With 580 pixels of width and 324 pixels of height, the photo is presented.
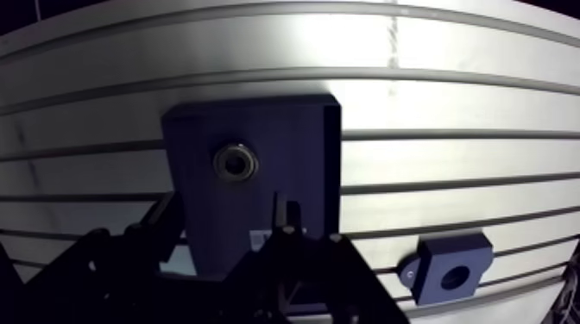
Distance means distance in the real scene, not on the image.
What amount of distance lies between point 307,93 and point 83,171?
0.22 meters

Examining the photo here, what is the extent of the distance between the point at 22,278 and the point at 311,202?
1.360ft

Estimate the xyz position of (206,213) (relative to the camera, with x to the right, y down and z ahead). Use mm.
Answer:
(-69, 37, 279)

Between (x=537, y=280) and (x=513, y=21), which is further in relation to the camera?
(x=537, y=280)

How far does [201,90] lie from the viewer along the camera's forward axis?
0.24 metres

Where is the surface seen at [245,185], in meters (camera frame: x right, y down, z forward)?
(-0.033, 0.012, 0.269)

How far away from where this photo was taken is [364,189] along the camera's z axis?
0.29m

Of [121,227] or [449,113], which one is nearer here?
[449,113]

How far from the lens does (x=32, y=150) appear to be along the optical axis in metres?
0.26

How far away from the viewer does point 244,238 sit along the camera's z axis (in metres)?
0.29

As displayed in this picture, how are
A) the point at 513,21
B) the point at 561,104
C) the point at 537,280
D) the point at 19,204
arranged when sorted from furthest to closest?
1. the point at 537,280
2. the point at 19,204
3. the point at 561,104
4. the point at 513,21

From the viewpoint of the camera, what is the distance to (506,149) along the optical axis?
265mm

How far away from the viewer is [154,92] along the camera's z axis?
239 mm

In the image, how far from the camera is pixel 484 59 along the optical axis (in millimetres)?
229

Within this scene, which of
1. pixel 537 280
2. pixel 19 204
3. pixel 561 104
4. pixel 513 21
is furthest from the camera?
pixel 537 280

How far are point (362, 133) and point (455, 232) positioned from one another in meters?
0.15

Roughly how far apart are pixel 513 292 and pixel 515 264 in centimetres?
5.6

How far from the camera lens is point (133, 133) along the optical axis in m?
0.25

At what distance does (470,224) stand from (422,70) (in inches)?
6.85

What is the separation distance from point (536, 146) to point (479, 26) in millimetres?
141

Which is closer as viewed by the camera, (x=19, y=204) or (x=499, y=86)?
(x=499, y=86)

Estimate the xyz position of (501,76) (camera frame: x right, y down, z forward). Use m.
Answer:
(0.189, -0.084, 0.239)

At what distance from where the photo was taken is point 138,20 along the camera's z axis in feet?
0.71
